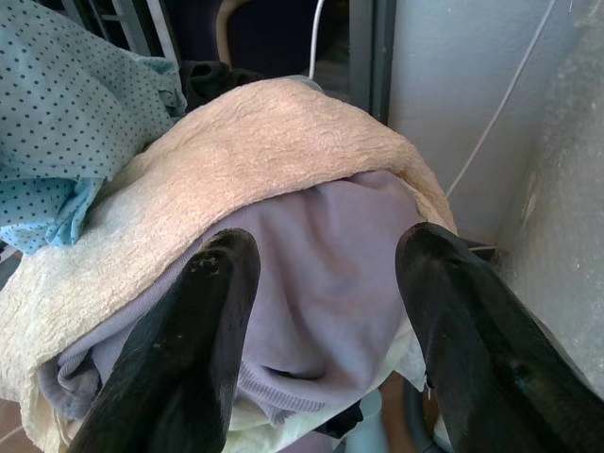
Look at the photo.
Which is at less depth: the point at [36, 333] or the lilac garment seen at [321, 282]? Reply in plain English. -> The lilac garment seen at [321, 282], by the look of it.
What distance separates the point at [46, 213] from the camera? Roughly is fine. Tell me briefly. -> About 8 inches from the camera.
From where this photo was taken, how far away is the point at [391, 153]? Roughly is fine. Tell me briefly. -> Roughly 9 inches from the viewpoint.
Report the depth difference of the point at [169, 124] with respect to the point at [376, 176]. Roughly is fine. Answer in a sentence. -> My estimate is 3 inches.
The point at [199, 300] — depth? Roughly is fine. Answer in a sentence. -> The point at [199, 300] sits about 3 inches away.
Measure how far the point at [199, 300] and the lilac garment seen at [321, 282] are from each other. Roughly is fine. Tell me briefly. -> Somewhere around 5 inches.
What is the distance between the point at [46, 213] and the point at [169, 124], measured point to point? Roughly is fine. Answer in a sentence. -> It comes to 4 inches.
